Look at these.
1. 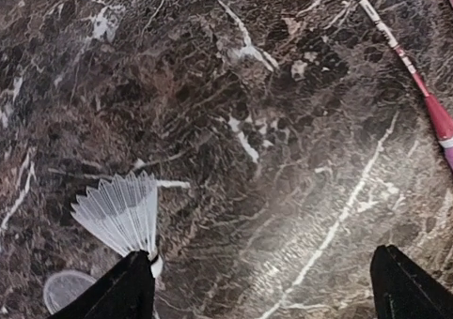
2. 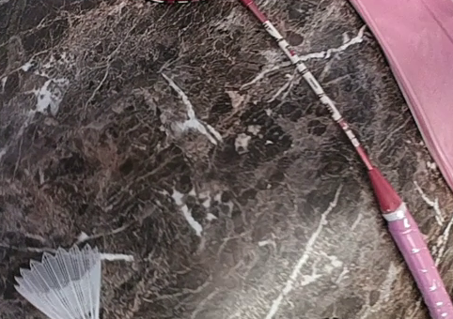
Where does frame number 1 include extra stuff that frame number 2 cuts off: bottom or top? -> bottom
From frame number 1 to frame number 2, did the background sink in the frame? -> yes
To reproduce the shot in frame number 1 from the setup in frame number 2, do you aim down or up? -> down
